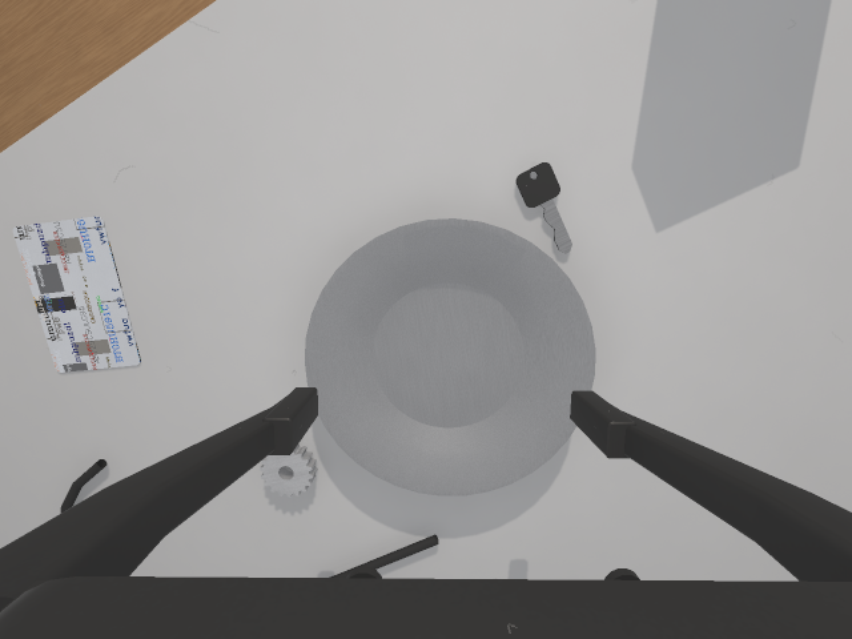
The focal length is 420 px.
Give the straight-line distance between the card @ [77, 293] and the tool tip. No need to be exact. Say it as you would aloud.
twenty-two centimetres

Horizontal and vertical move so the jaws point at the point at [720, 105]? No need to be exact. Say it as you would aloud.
thirteen centimetres right and thirteen centimetres up

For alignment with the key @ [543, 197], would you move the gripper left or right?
right

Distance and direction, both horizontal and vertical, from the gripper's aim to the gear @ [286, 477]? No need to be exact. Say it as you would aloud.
nine centimetres left and seven centimetres down

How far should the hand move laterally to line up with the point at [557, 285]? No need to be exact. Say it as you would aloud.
six centimetres right

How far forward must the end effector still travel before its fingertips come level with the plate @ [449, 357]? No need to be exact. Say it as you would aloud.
six centimetres

